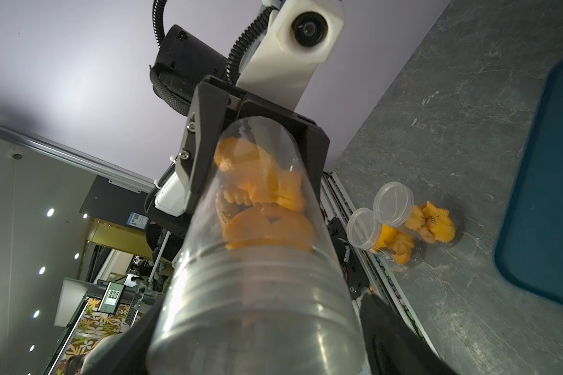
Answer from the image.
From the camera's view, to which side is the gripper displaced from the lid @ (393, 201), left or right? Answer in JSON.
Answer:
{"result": "left"}
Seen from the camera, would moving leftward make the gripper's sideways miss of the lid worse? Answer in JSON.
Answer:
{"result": "yes"}
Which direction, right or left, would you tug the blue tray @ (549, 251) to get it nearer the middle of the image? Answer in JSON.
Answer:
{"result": "left"}
